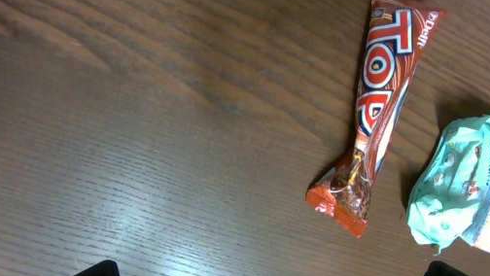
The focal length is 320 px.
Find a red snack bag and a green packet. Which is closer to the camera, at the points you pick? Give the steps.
Red snack bag: at (405, 19), depth ≈ 21.0 cm
Green packet: at (448, 191), depth ≈ 24.2 cm
Comparison: 21.0 < 24.2
Closer: red snack bag
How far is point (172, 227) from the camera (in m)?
0.239
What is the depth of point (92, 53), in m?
0.204
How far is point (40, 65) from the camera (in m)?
0.200
